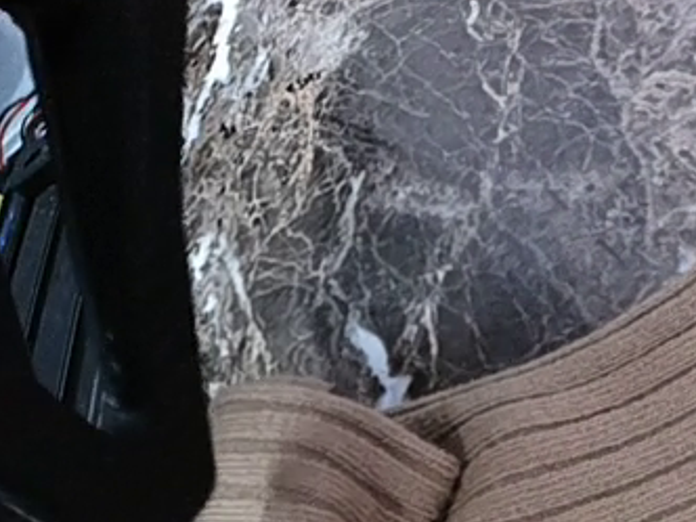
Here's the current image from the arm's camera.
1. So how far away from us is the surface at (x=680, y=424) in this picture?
Depth: 85 mm.
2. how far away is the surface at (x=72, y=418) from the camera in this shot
60 mm, roughly.
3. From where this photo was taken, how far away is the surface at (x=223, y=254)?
167 mm from the camera.
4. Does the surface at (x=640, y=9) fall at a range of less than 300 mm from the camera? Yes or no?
yes
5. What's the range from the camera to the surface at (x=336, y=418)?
Somewhere near 100 mm.
